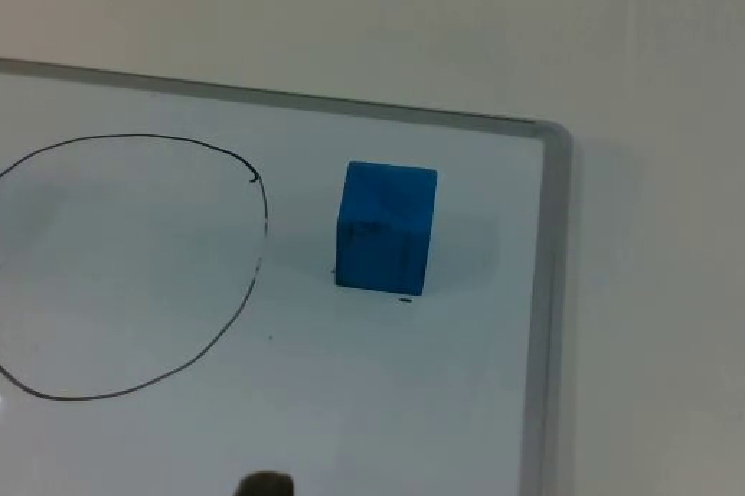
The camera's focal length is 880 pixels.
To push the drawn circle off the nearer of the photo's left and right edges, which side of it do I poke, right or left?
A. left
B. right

B

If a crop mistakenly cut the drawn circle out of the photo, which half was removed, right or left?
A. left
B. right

A

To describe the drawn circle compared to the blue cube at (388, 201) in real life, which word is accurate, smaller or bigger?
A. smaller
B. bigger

B

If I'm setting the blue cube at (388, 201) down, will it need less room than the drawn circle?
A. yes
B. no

A

